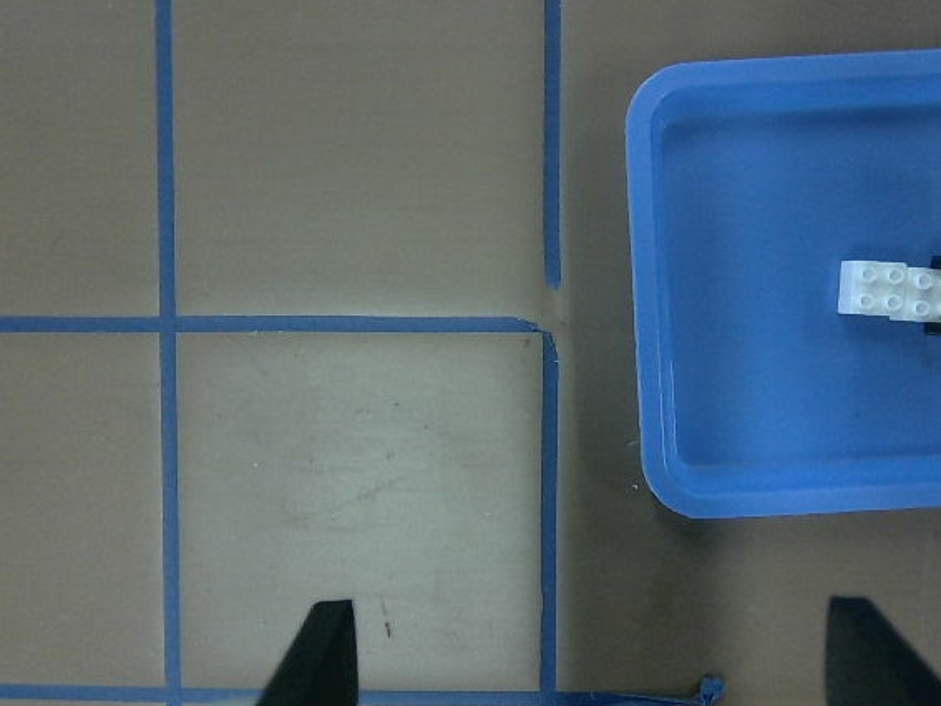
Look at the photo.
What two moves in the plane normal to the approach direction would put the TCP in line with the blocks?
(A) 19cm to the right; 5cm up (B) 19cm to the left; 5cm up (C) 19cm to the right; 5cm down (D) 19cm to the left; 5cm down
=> A
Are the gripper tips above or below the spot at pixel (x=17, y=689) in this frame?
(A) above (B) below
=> A
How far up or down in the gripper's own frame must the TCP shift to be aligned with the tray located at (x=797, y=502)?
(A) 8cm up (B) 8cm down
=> B
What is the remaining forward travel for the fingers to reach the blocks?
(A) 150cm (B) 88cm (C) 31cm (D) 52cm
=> C
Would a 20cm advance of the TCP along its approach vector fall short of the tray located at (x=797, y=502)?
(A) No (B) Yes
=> B
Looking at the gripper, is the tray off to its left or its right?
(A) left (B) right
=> B
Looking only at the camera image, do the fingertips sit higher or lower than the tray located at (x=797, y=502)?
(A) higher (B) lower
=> B
